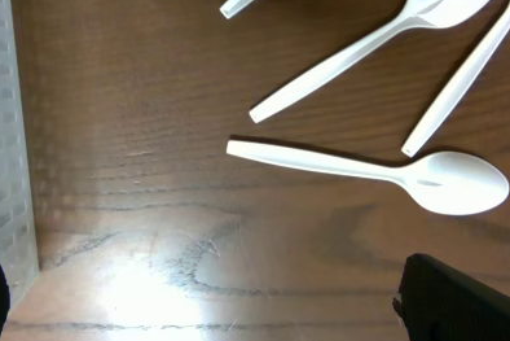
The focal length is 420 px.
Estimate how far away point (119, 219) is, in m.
0.263
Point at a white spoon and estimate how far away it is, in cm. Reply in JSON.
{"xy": [453, 183], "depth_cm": 24.4}
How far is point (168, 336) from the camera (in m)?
0.269
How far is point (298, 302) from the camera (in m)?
0.262
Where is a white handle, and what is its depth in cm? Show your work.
Pixel: (290, 157)
Edge pixels: (228, 146), (395, 176)
Size in the image = sqrt((395 - 228)**2 + (176 - 146)**2) = 170 px
Actual size ~ 10.0 cm
Depth = focal length * actual size / size in the image = 420 * 10.0 / 170 = 24.7 cm
